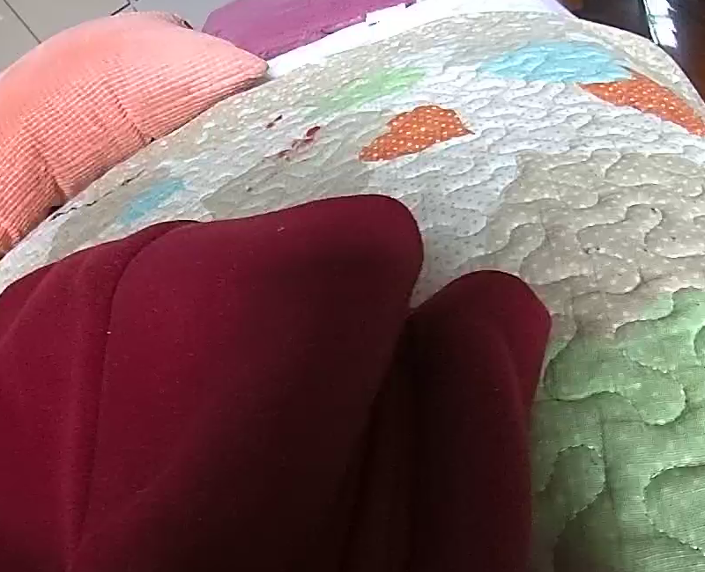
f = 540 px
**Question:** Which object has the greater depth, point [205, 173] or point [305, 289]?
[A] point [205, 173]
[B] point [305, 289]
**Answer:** [A]

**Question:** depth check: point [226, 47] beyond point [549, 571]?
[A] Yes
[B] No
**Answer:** [A]

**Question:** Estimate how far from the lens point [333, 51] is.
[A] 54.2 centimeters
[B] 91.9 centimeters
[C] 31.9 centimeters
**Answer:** [A]

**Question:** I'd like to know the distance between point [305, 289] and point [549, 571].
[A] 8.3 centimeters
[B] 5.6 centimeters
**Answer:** [A]

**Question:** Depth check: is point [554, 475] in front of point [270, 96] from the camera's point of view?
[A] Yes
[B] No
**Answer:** [A]

